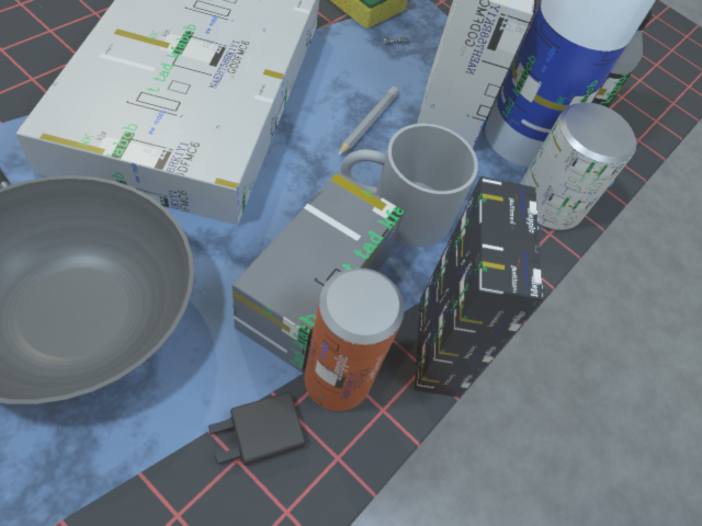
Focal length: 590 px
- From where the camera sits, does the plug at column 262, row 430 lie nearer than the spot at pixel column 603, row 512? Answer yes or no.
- Yes.
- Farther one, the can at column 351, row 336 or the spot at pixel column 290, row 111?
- The spot at pixel column 290, row 111.
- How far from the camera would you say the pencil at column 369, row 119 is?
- 620 millimeters.
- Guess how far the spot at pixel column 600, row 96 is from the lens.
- 635 millimeters.
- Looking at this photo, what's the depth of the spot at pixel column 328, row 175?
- 585 millimeters.
